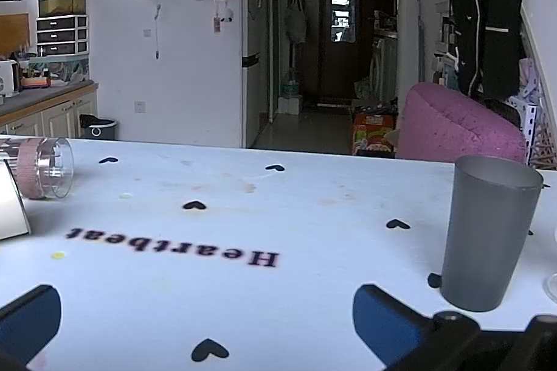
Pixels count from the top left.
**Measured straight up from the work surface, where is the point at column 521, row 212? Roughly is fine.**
Its height is 9 centimetres.

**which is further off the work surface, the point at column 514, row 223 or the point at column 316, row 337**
It's the point at column 514, row 223.

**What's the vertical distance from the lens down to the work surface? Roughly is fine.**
The camera is at 22 centimetres.

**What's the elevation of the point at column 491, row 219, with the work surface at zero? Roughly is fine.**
It's 8 centimetres up.

